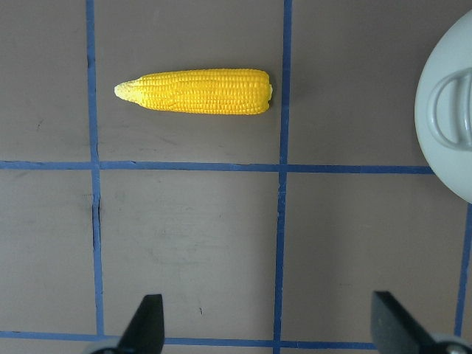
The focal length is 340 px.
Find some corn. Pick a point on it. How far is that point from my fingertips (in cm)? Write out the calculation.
Where the fingertips would meet: at (264, 300), depth ≈ 16.0 cm
Corn: at (196, 92), depth ≈ 37.6 cm
Ahead = object depth − fingertip depth = 37.6 − 16.0 = 21.6 cm
Right of the fingertips ≈ -5.9 cm
Down from the fingertips ≈ -15.1 cm
Total distance = √(ahead² + right² + down²) = √(21.6² + (-5.9)² + (-15.1)²) = 27.0 cm
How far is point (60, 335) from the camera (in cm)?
46.6
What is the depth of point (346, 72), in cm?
41.2
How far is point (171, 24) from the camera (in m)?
0.412
